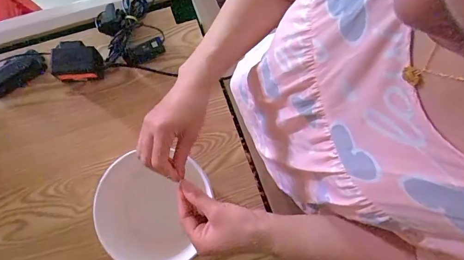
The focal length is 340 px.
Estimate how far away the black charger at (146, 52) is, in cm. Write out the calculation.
Edges: (123, 59), (163, 42)
Actual size ≈ 8.1 cm
Size in pixels = √((163 - 123)² + (59 - 42)²) = 43 px
Distance = focal length · actual size / size in pixels = 340 · 8.1 / 43 = 64.0 cm
